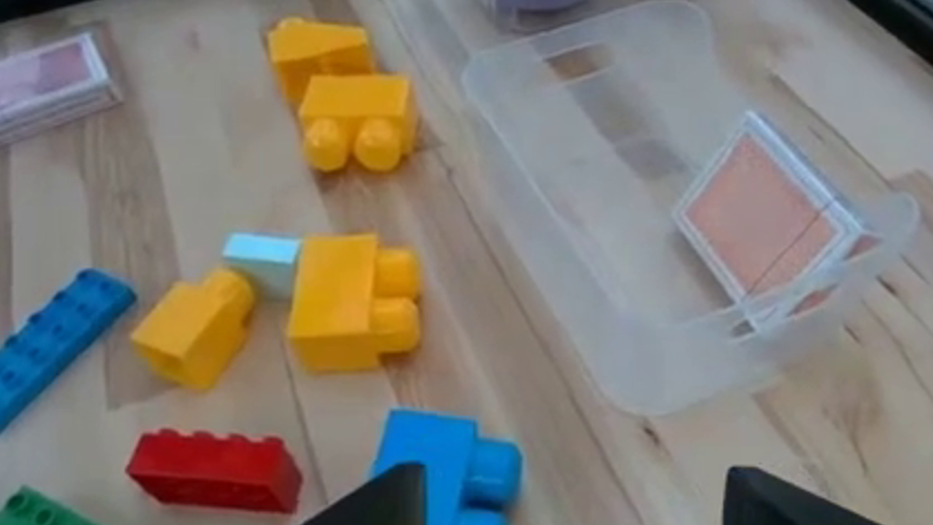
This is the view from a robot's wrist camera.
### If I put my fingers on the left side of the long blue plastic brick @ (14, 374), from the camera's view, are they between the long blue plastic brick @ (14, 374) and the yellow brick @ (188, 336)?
no

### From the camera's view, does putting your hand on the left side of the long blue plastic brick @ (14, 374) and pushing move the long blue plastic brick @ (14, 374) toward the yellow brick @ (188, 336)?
yes

